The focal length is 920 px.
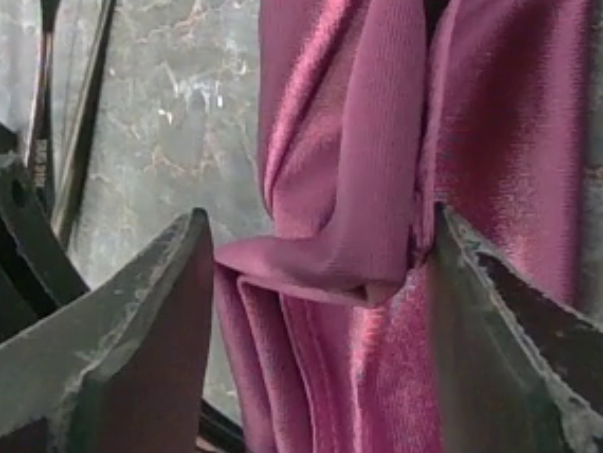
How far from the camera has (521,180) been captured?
0.169 metres

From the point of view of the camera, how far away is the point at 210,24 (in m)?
0.274

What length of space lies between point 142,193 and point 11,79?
0.137m

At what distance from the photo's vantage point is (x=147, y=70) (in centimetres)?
30.7

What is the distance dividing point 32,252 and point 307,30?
0.264 ft

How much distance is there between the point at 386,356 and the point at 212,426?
0.158 feet

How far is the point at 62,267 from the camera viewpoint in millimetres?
223

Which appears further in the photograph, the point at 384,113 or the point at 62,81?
the point at 62,81

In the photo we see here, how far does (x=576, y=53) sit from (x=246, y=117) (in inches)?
4.66

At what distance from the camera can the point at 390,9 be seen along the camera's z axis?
16.0 cm

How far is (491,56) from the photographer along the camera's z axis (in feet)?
0.545

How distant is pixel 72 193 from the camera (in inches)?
13.98

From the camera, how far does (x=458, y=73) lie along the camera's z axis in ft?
0.548

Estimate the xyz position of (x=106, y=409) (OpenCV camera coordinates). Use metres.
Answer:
(-0.016, 0.015, 0.077)

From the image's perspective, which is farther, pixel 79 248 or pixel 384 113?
pixel 79 248

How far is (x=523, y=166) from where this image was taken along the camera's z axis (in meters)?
0.168

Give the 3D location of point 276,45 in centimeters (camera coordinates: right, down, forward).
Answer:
(-0.6, -4.2, 20.7)

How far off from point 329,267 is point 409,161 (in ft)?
0.086

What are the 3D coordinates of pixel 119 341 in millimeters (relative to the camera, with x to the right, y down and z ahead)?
(-18, 11, 93)

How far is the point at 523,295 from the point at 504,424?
2.8 cm
